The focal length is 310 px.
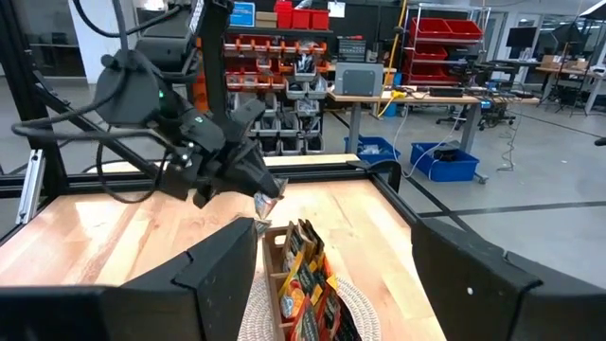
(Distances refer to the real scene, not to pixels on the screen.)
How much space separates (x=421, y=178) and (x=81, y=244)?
8.458 ft

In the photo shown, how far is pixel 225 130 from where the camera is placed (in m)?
0.355

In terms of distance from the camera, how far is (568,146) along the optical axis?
11.770 ft

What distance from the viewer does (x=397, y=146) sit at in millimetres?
3274

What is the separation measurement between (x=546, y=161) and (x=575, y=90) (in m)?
2.747

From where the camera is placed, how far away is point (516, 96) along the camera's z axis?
253.7cm

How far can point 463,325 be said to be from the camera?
0.250 feet

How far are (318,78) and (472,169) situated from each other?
61.53 inches

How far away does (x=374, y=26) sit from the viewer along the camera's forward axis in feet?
13.260

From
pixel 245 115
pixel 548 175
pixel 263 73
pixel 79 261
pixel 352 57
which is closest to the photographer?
pixel 245 115

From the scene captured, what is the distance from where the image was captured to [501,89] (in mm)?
2750

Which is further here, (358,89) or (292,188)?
(358,89)

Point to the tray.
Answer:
[302,275]

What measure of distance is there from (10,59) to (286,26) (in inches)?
69.56

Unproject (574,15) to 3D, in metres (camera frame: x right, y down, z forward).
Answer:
(4.035, -2.343, 4.565)

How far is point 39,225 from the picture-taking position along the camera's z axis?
0.562 m

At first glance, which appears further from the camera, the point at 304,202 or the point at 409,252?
the point at 304,202

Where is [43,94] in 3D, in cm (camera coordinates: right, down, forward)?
(-50.1, -14.8, 57.9)
